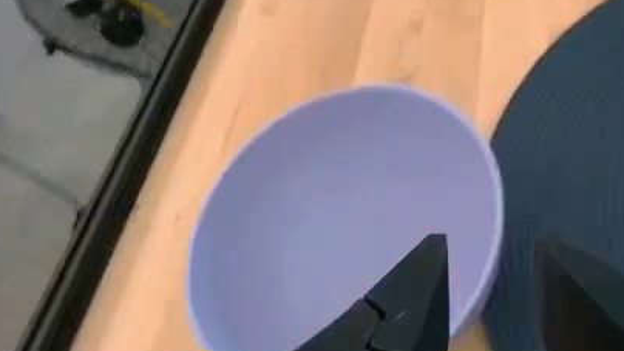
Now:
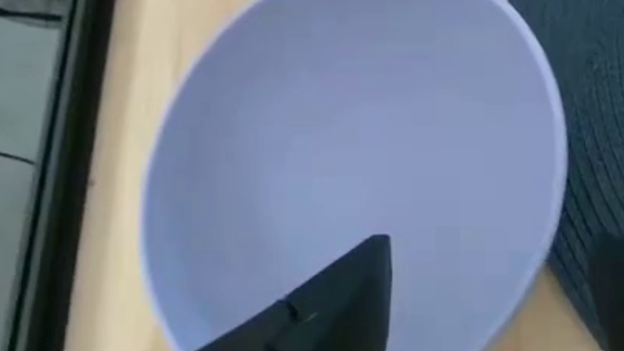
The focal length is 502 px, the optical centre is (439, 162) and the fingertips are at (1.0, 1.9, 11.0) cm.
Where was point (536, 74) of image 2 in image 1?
[490, 196]
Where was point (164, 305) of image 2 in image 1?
[202, 325]
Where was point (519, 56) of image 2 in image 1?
[483, 176]
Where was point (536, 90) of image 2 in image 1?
[488, 207]
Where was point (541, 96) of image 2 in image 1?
[490, 212]
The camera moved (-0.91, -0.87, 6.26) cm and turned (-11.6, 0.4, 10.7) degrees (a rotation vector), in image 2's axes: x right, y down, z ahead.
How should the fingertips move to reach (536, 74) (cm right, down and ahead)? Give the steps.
In image 1: (490, 196)
Lens distortion: small
Without the rotation = (490, 196) rotated by (11.6, -0.4, -10.7) degrees = (483, 85)
Shift in x = 483 − 536 = -53 px
Pixels from centre = 483 − 439 = 44 px
Depth = (focal length × move right − pixels from centre × move ahead) / shift = (502 × (-0.91) − 44 × 6.26) / (-53) = (-456.82 − 275.44) / (-53) = -732.26 / (-53) = 13.8 cm
Right of the camera = (x − centre x) × depth / focal length = (536 − 439) × 13.8 / 502 = 2.7 cm
Down from the camera = (y − centre y) × depth / focal length = (74 − 162) × 13.8 / 502 = -2.4 cm
Offset = (right, down, depth) − fingertips = (2.7, -2.4, 13.8) − (1.0, 1.9, 11.0) = (1.7, -4.3, 2.8) cm
Between the fingers? no
